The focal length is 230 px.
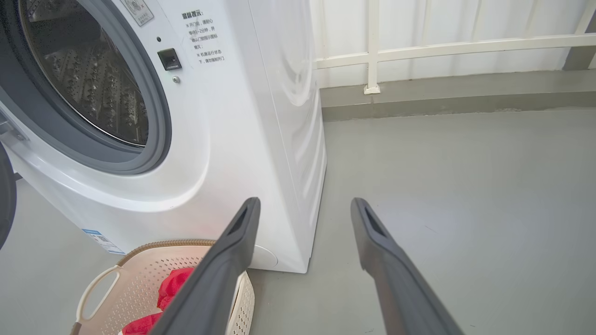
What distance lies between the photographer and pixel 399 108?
0.910m

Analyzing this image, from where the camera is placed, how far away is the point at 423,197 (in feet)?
1.924

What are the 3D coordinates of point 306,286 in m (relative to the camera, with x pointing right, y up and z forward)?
(0.011, -0.250, 0.461)

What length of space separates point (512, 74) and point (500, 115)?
0.286 meters

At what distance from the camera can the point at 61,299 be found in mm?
532

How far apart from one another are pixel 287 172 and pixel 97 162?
35.1cm

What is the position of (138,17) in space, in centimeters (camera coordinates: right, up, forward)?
(-16.9, 15.3, 22.8)

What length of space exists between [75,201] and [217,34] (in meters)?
0.510

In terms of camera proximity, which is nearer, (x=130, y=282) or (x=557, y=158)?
(x=130, y=282)

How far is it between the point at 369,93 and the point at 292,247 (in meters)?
0.813

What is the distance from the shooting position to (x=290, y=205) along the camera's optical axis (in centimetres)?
36.4

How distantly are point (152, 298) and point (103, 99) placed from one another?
1.613 feet

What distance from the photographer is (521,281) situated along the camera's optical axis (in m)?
0.393

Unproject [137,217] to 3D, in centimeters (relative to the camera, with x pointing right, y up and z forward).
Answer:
(-32.9, -10.8, 44.6)

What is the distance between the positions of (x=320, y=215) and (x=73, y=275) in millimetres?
701

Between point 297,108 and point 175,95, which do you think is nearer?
point 175,95

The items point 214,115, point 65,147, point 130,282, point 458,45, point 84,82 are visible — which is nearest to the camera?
point 214,115

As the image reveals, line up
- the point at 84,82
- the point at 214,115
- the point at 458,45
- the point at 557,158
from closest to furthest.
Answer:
the point at 214,115, the point at 84,82, the point at 557,158, the point at 458,45

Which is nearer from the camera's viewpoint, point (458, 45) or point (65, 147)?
point (65, 147)

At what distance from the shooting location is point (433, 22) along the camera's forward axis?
0.880 metres

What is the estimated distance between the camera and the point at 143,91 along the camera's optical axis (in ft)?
0.918

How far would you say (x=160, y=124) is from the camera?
0.308 meters

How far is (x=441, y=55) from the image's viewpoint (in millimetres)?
909
